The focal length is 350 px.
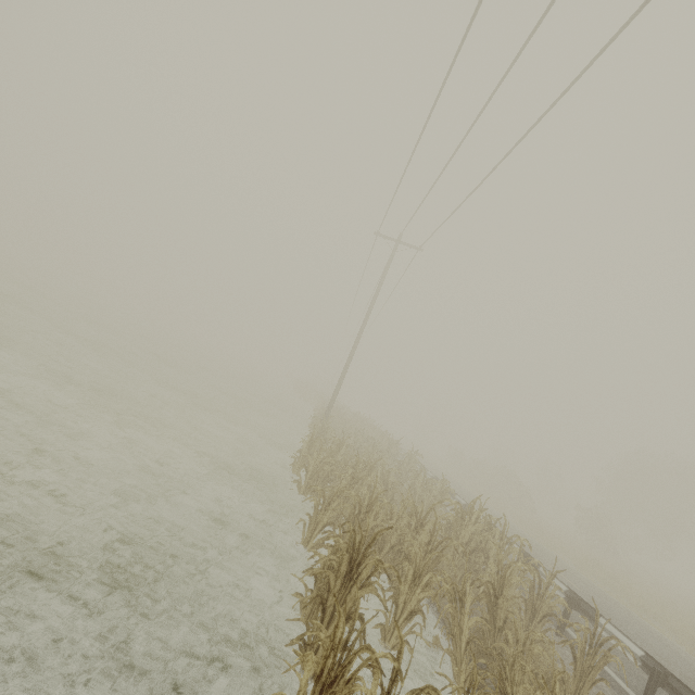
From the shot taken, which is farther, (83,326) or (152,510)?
(83,326)

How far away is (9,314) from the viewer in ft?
48.0

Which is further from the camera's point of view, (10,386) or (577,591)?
(577,591)

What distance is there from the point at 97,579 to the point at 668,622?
862 inches

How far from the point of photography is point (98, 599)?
391 cm

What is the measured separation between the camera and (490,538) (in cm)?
767

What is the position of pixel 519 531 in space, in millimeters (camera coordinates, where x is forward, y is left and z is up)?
(19344, -9581, -10246)

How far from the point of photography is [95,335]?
19.2 metres

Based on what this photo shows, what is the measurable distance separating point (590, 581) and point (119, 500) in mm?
19146

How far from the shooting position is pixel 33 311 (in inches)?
696

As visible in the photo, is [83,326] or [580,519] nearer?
[83,326]

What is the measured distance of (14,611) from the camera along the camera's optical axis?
3.37m

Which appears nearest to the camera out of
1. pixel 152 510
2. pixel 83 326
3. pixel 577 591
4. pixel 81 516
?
pixel 81 516

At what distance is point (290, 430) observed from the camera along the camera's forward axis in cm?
1881

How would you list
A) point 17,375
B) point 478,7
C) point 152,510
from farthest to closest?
point 17,375 → point 478,7 → point 152,510

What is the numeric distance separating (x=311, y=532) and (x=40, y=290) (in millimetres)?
30609

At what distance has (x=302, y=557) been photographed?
6.67 m

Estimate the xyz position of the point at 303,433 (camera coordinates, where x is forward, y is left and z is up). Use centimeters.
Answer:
(1964, 249, -488)

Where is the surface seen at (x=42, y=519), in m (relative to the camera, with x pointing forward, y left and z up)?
(4.67, 4.09, -2.31)
